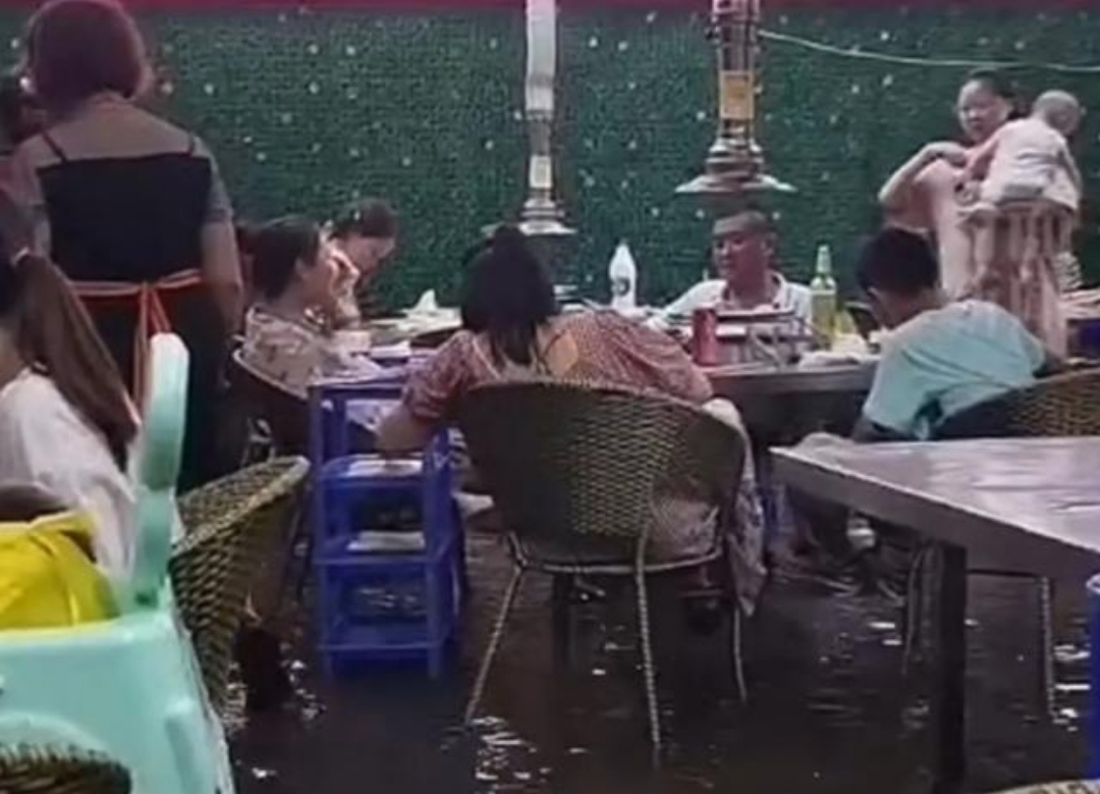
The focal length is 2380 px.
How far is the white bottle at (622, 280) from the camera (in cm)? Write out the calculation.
Endpoints: (622, 239), (622, 311)
Real size ≈ 24.6 cm
Size in the image = 311 - 239 = 72 px
Depth = focal length × real size / size in the image = 2380 × 24.6 / 72 = 813.2 cm
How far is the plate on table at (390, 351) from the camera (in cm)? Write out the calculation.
Endpoints: (370, 357), (411, 349)
Real size ≈ 11.2 cm
Size in the image = √((411 - 370)² + (357 - 349)²) = 42 px
Depth = focal length × real size / size in the image = 2380 × 11.2 / 42 = 634.7 cm
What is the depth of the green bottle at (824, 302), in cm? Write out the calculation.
Endpoints: (823, 243), (823, 349)
Real size ≈ 29.4 cm
Size in the image = 349 - 243 = 106 px
Depth = focal length × real size / size in the image = 2380 × 29.4 / 106 = 660.1 cm
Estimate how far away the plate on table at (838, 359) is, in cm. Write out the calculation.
Endpoints: (800, 359), (878, 359)
Real size ≈ 19.1 cm
Size in the image = 878 - 800 = 78 px
Depth = focal length × real size / size in the image = 2380 × 19.1 / 78 = 582.8 cm
